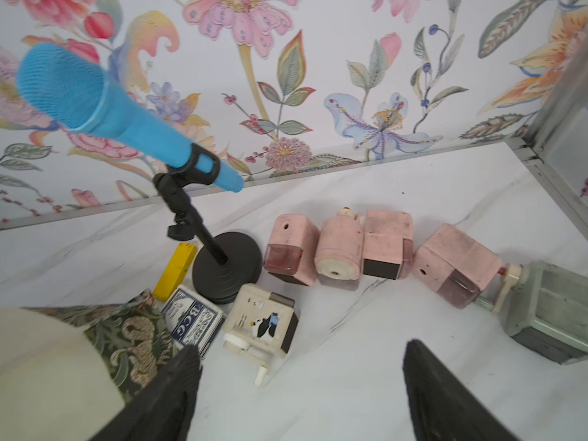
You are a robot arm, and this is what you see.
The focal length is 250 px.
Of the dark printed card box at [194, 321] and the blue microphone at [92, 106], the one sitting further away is the dark printed card box.
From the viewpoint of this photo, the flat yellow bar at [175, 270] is 0.40 metres away.
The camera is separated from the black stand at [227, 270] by 0.38 metres.
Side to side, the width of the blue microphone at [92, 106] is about 0.04 metres.
